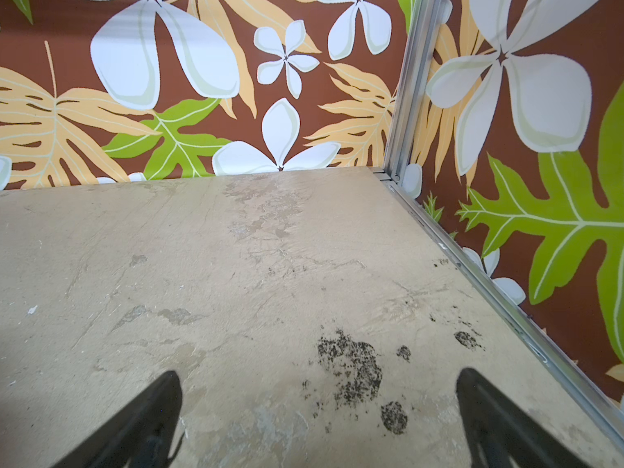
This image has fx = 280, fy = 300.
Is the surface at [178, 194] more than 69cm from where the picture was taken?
No.
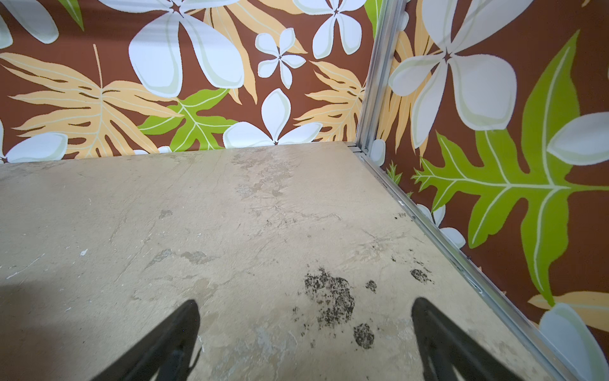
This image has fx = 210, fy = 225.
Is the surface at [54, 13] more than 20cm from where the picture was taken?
Yes.
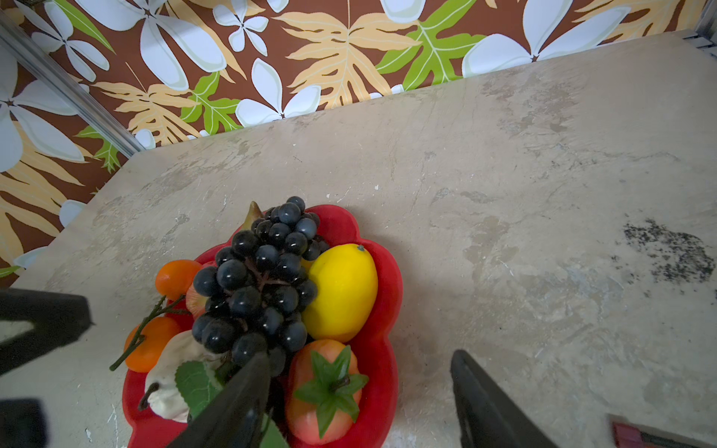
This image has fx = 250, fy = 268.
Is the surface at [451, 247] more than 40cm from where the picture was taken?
No.
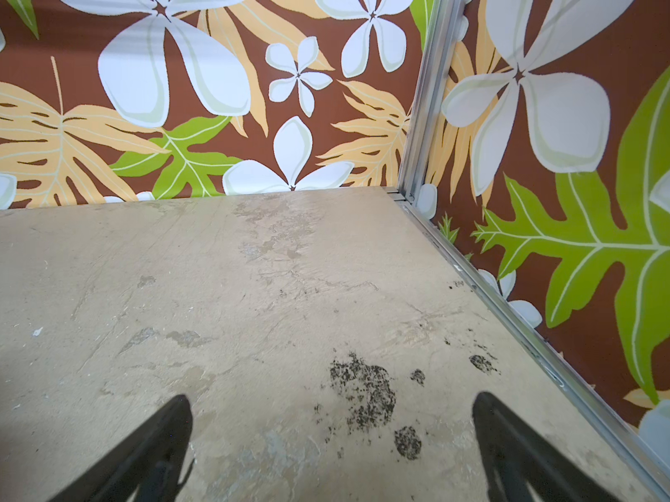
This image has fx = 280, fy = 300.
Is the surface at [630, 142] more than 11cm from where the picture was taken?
Yes.
